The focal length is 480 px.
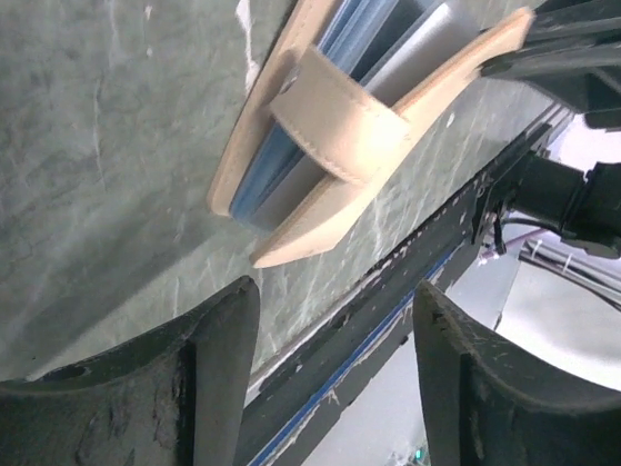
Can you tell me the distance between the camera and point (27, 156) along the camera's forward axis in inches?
4.27

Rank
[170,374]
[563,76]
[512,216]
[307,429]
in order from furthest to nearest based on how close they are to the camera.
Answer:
[512,216] → [307,429] → [563,76] → [170,374]

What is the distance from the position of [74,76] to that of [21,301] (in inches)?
2.18

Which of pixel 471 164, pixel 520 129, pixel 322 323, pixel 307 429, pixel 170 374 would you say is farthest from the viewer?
pixel 520 129

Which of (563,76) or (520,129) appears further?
(520,129)

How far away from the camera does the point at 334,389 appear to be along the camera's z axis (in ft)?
1.01

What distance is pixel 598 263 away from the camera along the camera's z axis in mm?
765

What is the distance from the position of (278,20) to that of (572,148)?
69.7cm

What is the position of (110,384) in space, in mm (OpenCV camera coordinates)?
(-28, 21, 70)

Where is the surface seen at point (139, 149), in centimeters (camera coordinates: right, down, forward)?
(-4.4, -2.2, 13.0)

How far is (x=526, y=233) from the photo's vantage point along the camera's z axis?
19.82 inches

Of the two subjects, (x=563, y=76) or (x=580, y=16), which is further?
(x=563, y=76)

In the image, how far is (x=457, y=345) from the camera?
0.09m

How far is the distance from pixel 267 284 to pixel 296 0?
4.37 inches

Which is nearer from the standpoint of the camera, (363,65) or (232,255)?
(363,65)

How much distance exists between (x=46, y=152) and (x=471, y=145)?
30.3cm

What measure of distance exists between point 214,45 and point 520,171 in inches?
15.91

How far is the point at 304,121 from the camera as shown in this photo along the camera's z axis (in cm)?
12.5

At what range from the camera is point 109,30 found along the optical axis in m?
0.11

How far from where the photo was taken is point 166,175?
140 millimetres

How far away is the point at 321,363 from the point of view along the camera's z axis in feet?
0.93

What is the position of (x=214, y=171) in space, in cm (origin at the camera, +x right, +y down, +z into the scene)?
(-3.0, -1.9, 15.5)
